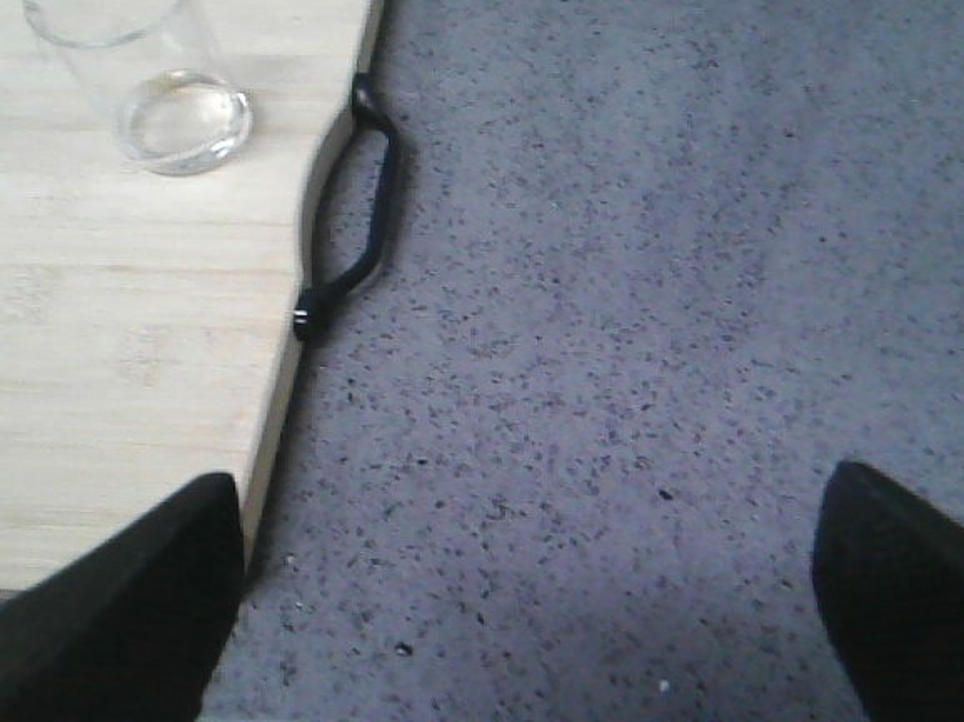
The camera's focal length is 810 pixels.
In the left-right direction, the black handle near (317, 304) is displaced from the claw by 7 cm to the left.
Along the tool axis, the black handle near (317, 304) sits beyond the tool tip by 15 cm.
